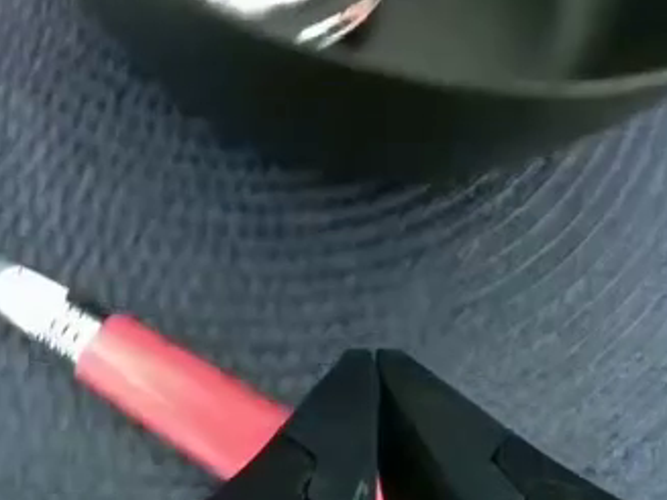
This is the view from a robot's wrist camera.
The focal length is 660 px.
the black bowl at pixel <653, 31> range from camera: 6.3 inches
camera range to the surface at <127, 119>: 5.5 inches
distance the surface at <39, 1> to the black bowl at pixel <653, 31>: 5.6 inches
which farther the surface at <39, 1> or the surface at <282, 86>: the surface at <39, 1>
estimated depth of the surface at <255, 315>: 5.1 inches
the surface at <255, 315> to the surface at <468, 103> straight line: 2.3 inches
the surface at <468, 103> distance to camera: 3.9 inches
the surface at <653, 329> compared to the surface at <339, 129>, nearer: the surface at <339, 129>
